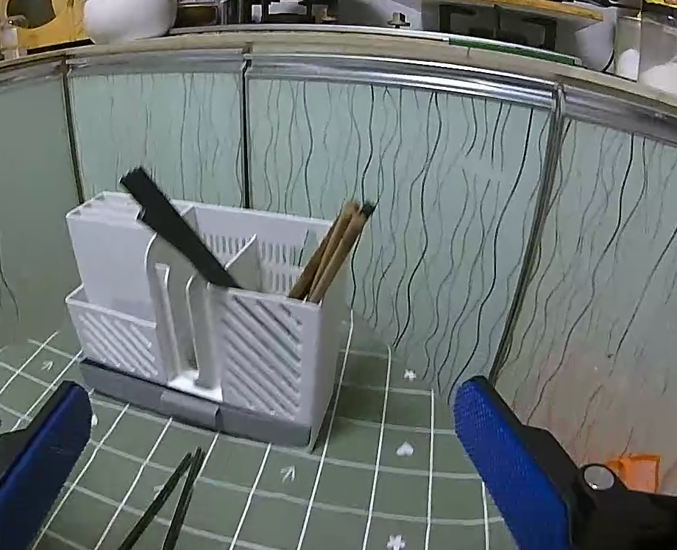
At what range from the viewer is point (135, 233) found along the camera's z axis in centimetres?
32.8

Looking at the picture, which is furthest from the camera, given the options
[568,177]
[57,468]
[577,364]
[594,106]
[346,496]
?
[577,364]

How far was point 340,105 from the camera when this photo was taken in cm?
59.9

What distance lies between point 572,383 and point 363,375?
15.13 inches

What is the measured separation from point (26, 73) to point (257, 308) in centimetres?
77.6

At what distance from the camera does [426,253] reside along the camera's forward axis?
65.2cm

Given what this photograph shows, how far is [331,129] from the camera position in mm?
620

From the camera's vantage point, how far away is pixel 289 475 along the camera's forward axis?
1.161ft

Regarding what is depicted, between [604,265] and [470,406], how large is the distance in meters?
0.538

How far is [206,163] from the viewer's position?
28.50 inches

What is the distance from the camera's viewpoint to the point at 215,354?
0.345 metres

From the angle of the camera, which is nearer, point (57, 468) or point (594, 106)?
point (57, 468)

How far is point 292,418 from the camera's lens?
35.5 centimetres

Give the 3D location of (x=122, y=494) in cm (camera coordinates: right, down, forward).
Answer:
(-17.0, 18.3, 30.9)

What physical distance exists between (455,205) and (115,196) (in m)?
0.430

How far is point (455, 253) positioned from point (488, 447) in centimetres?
55.5

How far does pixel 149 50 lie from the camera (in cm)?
65.9

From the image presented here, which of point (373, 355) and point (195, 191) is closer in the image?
point (373, 355)

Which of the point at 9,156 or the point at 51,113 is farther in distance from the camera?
the point at 51,113

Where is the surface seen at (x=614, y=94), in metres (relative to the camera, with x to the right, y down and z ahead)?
(0.346, -0.211, 0.447)

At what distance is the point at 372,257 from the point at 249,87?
0.318 meters

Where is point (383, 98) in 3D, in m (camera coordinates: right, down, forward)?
(0.065, -0.234, 0.573)

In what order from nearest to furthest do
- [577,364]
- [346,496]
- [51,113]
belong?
[346,496], [577,364], [51,113]
